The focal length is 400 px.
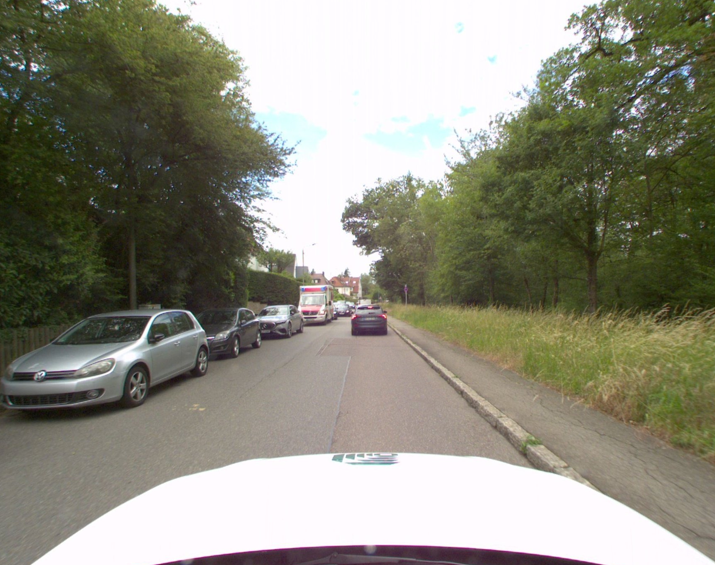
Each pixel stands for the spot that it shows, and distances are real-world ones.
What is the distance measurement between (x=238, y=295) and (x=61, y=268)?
41.5 ft

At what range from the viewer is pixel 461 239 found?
84.3 ft

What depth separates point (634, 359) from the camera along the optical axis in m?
5.29

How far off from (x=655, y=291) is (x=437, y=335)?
742cm

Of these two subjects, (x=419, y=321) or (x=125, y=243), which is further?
(x=419, y=321)

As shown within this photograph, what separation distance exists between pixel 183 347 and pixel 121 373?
187 cm

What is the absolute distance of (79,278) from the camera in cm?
946

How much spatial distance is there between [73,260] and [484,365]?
954 cm

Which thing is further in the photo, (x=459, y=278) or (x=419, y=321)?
(x=459, y=278)

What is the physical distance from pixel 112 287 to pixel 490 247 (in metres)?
21.0

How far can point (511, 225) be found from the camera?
12378 millimetres

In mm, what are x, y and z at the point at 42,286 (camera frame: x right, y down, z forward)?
(-6788, 95, 8771)

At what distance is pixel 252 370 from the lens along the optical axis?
9189mm

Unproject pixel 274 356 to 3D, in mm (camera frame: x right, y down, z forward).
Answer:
(-2408, 2126, 11655)

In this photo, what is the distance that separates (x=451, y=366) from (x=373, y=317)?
9568mm

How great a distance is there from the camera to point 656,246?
35.9ft

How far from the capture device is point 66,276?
30.0ft

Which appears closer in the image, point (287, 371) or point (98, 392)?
point (98, 392)

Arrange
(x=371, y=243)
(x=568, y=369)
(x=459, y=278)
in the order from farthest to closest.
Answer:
(x=371, y=243) > (x=459, y=278) > (x=568, y=369)

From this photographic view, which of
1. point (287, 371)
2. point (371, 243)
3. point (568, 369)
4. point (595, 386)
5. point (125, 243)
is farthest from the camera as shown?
point (371, 243)

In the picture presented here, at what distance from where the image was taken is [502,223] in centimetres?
1517

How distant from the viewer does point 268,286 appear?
39.9 meters

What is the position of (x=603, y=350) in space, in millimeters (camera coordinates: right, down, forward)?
(3706, 1014, 6025)
